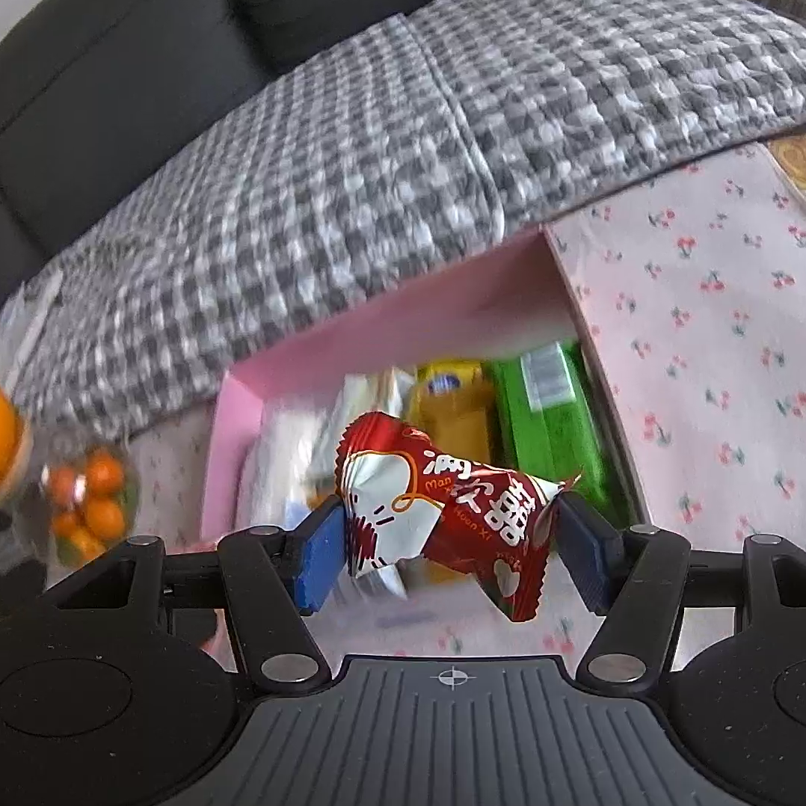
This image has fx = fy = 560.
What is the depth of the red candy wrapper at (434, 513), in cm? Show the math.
True size ~ 5.2 cm
Edge pixels: (336, 485), (550, 546)
Size in the image = sqrt((550 - 336)**2 + (546 - 485)**2) = 223 px
Depth = focal length * true size / size in the image = 560 * 5.2 / 223 = 13.1 cm
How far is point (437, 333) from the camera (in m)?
0.370
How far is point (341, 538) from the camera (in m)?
0.119
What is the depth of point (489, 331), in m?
0.352
